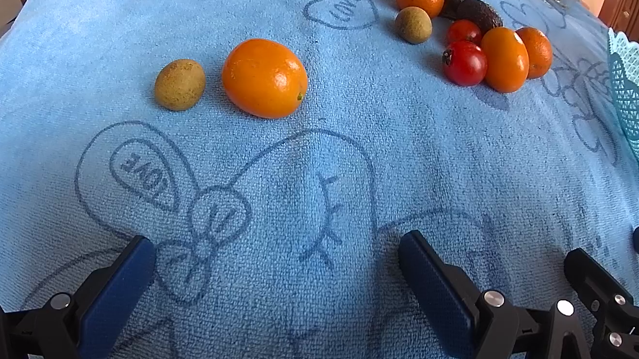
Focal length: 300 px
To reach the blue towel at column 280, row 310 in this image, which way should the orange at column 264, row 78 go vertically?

down

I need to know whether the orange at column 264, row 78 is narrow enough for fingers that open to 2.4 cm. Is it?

no

